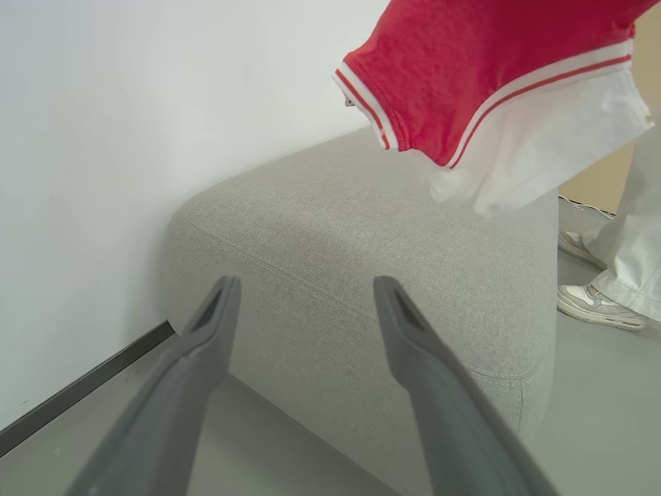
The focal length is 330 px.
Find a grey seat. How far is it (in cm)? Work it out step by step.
Position in the image: (328, 221)
Endpoints: (168, 234), (551, 370)
Apparent size = √((551 − 168)² + (370 − 234)²) = 406 px
Actual size ≈ 50.4 cm
Depth = focal length × actual size ÷ apparent size = 330 × 50.4 ÷ 406 = 41.0 cm
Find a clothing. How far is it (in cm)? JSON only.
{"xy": [636, 243], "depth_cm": 74.3}
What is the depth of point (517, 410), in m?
0.318
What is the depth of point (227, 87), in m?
0.539
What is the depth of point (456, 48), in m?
0.250
